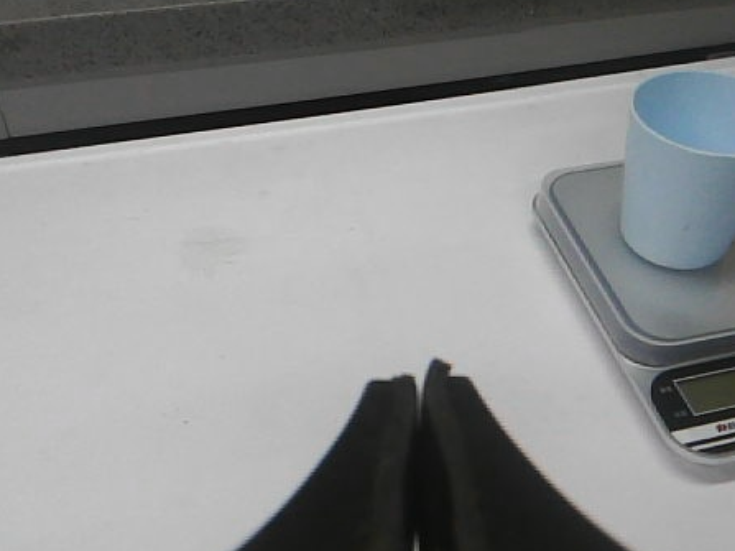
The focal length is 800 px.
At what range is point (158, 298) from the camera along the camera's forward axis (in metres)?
0.47

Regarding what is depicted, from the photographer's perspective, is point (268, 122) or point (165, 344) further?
point (268, 122)

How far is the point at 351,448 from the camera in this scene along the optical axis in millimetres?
99

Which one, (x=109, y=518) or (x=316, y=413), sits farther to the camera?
(x=316, y=413)

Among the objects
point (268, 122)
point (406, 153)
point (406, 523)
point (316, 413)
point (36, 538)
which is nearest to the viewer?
point (406, 523)

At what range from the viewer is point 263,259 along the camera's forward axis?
0.49m

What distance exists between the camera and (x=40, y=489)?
14.91 inches

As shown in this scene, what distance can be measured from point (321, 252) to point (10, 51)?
23.4 cm

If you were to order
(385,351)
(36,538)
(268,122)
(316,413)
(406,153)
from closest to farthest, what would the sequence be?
(36,538), (316,413), (385,351), (406,153), (268,122)

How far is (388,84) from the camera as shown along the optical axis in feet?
2.01

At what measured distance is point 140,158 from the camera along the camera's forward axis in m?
0.57

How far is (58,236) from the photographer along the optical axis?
507 millimetres

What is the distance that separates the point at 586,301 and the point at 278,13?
0.913ft

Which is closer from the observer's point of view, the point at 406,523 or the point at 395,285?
the point at 406,523

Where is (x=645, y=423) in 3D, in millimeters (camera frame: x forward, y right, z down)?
(392, 136, 72)

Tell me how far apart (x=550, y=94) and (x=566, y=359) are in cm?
27.3

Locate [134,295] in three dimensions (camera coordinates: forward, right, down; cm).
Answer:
(46.9, -13.2, 1.1)

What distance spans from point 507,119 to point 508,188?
86 mm

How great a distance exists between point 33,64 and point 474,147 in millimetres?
295

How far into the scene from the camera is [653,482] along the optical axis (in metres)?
0.37

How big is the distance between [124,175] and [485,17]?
0.28 meters

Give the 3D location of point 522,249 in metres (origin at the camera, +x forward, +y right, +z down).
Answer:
(0.488, 0.095, -0.016)

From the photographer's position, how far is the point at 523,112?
1.970 feet
